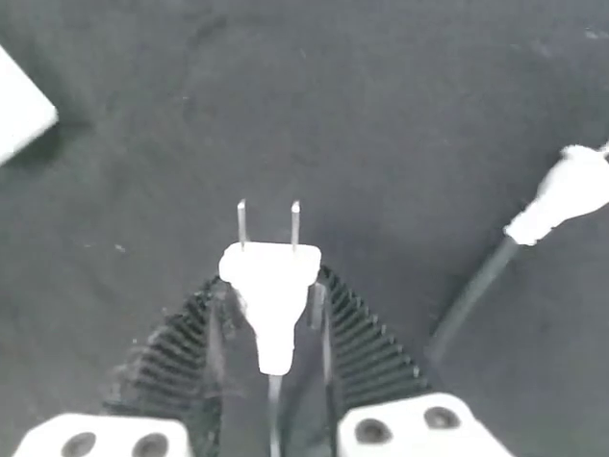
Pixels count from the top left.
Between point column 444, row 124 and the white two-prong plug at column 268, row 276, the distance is eighty-five millimetres.
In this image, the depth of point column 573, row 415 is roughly two hundred six millimetres.
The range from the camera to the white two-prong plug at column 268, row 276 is one hundred seventeen millimetres.
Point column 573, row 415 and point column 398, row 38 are one hundred eighty-eight millimetres apart.
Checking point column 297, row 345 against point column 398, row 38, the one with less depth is point column 398, row 38.
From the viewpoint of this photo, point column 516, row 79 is one hundred fifty millimetres away.
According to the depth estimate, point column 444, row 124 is one hundred fifty-three millimetres from the camera.
